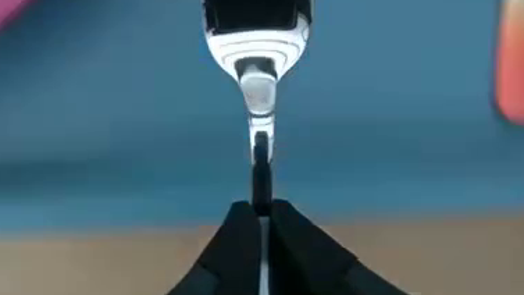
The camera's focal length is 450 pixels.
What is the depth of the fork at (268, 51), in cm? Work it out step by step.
True size ≈ 2.1 cm
Opposite edges: (210, 51), (303, 51)
Apparent size = 303 − 210 = 93 px
Distance from the camera = focal length × true size / apparent size = 450 × 2.1 / 93 = 10.2 cm
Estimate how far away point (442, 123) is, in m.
0.16
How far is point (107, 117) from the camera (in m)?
0.16
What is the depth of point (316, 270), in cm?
7.0
